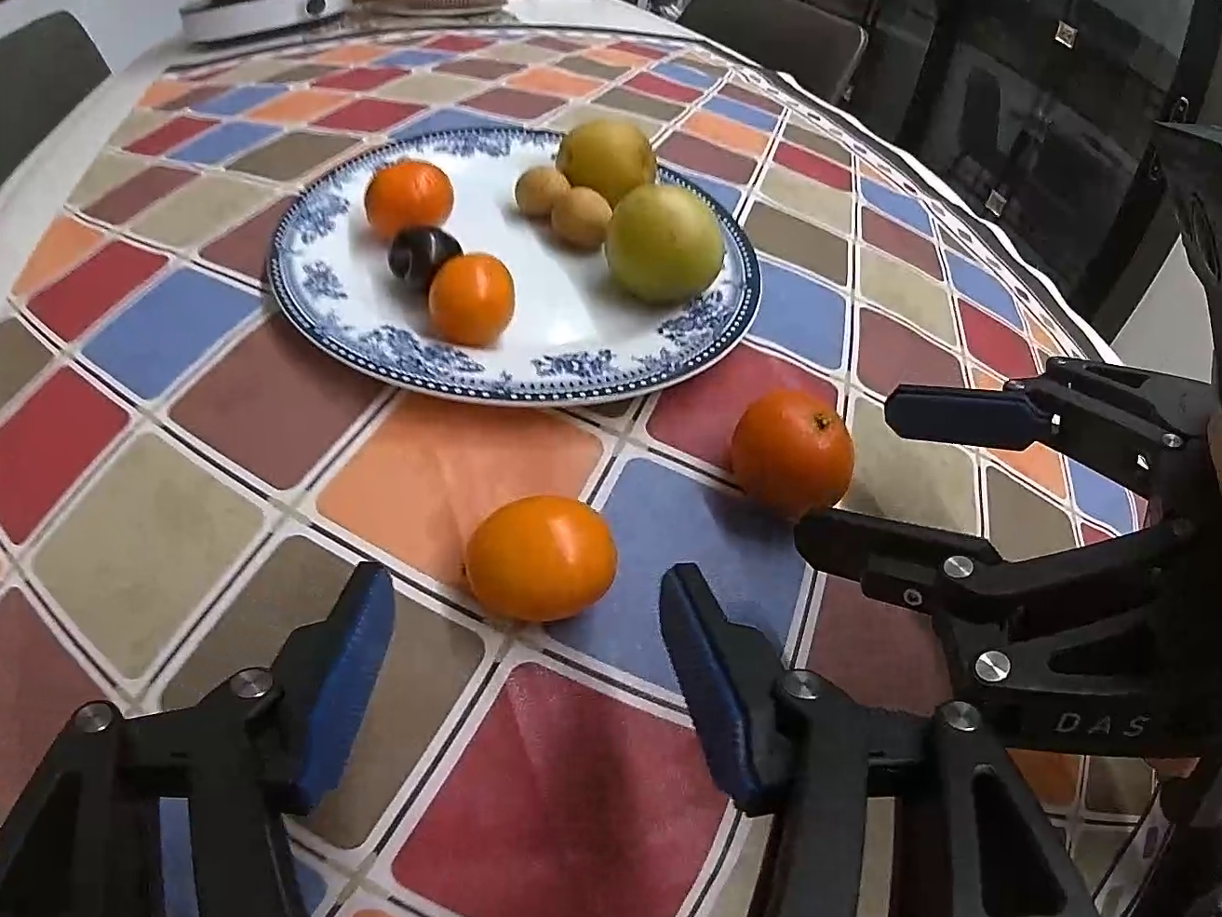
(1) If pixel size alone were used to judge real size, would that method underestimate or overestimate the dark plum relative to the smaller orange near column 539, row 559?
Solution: underestimate
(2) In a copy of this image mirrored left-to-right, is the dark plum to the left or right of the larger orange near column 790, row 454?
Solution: right
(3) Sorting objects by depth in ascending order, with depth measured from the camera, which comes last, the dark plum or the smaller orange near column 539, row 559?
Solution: the dark plum
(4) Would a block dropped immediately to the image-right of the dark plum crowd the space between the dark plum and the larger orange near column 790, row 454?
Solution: yes
